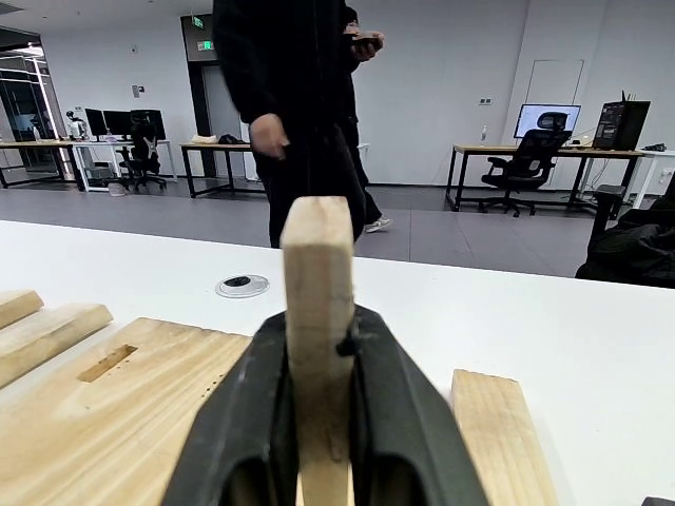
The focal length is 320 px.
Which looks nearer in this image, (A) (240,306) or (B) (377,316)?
(B) (377,316)

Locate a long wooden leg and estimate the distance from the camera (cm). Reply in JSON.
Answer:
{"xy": [316, 306], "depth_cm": 6.2}

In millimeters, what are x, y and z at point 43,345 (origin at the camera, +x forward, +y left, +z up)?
(215, 195, -44)

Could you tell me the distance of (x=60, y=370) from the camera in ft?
0.576

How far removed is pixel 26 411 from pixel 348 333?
17.9cm

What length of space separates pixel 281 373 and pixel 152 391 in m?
0.130

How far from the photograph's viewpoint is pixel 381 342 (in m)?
0.069

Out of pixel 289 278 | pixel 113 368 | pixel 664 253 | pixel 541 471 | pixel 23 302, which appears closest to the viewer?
pixel 289 278

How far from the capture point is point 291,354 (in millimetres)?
64

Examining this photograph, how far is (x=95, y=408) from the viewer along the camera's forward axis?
150mm

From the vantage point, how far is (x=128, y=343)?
0.193 m

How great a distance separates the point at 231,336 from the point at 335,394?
14.4 cm

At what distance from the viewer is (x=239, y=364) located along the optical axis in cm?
6.8

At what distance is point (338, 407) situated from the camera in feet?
0.226

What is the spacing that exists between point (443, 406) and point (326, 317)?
2.8cm

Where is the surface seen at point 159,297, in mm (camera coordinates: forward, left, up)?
(305, 164, -17)

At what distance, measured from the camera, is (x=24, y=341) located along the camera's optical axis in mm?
212

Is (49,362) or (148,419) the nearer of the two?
(148,419)
